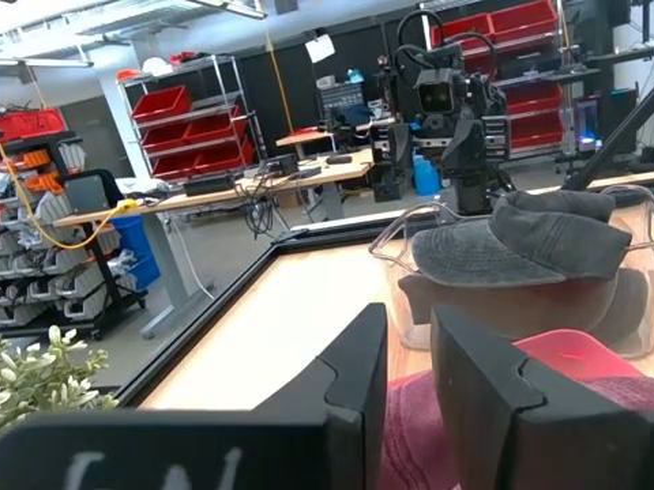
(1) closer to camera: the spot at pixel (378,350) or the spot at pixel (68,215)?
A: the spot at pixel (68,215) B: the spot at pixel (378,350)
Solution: B
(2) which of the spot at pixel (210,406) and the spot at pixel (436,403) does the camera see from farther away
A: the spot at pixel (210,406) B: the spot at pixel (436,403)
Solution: A
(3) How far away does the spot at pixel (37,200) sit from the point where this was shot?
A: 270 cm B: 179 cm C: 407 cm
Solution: A
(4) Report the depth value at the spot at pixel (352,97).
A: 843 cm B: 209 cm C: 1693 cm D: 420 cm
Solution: D
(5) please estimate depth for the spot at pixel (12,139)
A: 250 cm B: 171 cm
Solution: A
